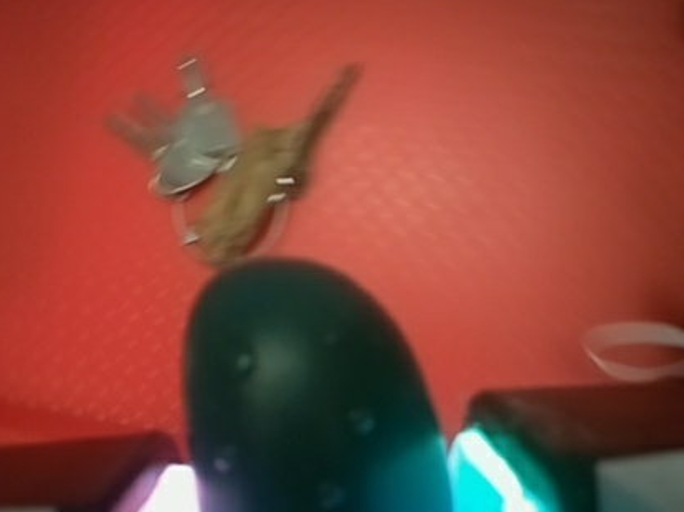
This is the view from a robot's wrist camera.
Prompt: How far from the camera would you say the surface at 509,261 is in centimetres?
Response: The surface at 509,261 sits about 21.7 centimeters away.

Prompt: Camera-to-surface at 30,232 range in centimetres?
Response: It's about 23.6 centimeters away.

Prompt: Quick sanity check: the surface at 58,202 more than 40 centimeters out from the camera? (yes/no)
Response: no

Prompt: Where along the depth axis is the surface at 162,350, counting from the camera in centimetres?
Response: Roughly 22.5 centimeters.

